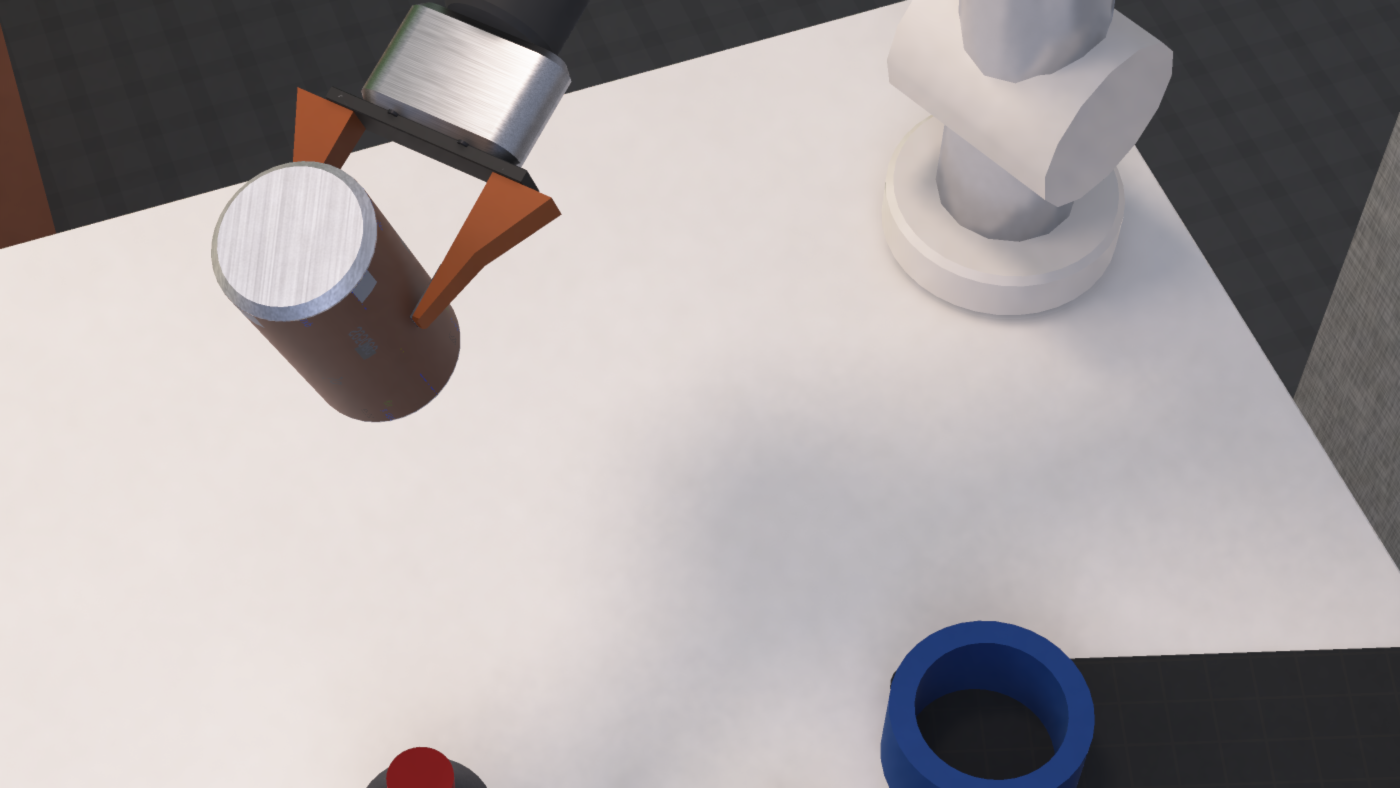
Query: What width must the gripper clear to close on the can at pixel (x=334, y=290)?
a. 0.064 metres
b. 0.016 metres
c. 0.032 metres
d. 0.129 metres
Result: a.
Query: Which of these is closer to the viewer: the can at pixel (x=334, y=290) or the roll of tape at pixel (x=995, y=669)?
a. the can
b. the roll of tape
Result: a.
